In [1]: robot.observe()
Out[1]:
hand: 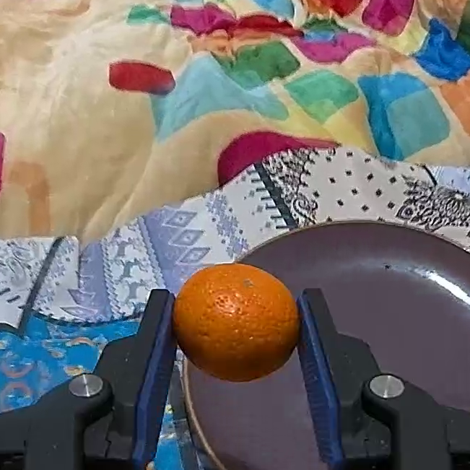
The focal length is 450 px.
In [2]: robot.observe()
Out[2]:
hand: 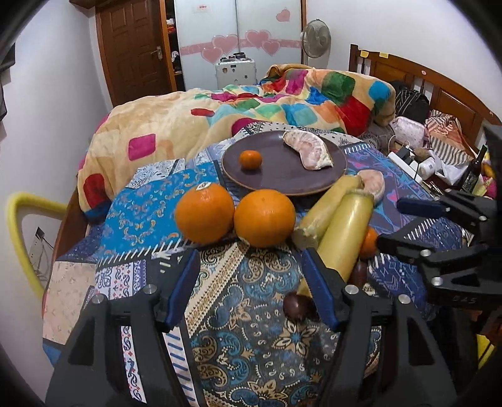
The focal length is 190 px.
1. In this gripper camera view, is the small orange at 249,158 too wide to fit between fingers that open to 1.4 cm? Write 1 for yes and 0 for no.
1
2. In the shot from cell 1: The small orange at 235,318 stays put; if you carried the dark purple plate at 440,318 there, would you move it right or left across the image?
left
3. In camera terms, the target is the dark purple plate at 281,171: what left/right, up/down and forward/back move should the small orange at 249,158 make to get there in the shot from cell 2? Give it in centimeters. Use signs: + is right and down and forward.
4.7, 1.7, 0.9
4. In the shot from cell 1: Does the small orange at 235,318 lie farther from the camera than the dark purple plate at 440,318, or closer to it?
closer
